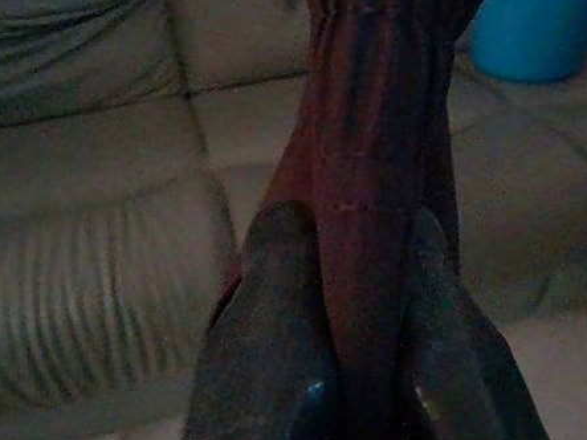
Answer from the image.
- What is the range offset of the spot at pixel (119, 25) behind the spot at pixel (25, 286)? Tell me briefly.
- Roughly 0.300 meters farther from the camera.
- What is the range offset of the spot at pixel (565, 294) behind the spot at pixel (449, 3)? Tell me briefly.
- Roughly 0.869 meters farther from the camera.
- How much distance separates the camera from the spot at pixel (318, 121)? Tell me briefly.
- Looks like 0.071 meters.
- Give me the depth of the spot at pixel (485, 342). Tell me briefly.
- Depth: 0.063 meters.
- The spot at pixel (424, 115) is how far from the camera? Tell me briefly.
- About 0.069 meters from the camera.
